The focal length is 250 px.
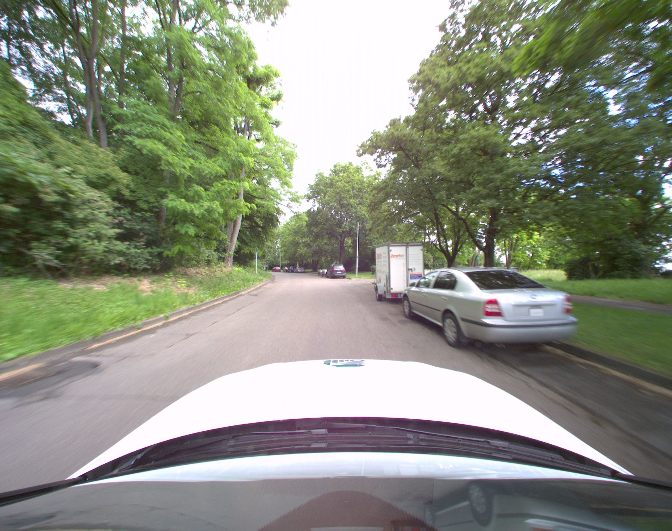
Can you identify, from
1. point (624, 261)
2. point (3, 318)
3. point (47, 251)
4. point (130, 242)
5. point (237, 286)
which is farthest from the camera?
point (624, 261)

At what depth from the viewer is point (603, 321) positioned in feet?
16.9

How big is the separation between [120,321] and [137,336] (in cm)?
58

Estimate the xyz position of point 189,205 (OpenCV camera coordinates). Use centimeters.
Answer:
(-549, -208, 910)

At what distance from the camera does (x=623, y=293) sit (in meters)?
11.6

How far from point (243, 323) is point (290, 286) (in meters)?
10.9

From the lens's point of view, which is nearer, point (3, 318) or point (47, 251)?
point (3, 318)

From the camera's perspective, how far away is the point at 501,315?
3829 mm

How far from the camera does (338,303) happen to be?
9657 millimetres

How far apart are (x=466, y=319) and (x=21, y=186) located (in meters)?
9.36

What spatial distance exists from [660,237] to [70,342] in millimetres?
29171

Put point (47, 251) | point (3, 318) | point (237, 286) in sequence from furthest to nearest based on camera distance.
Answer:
point (237, 286) > point (47, 251) > point (3, 318)

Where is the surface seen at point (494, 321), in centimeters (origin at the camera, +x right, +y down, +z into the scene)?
(235, 87, 384)

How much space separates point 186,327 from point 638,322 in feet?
33.4

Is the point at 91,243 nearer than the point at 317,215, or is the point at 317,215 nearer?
the point at 91,243

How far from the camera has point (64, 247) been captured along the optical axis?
277 inches

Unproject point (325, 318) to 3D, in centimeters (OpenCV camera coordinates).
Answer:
(-44, 152, 712)

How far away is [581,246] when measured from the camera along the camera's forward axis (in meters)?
18.6

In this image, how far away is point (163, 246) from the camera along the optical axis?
10261mm

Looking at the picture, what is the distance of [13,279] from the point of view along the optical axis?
5970mm

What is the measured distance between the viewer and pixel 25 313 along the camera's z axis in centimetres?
498

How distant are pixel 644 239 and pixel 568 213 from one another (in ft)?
57.7

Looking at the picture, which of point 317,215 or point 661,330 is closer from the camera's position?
point 661,330
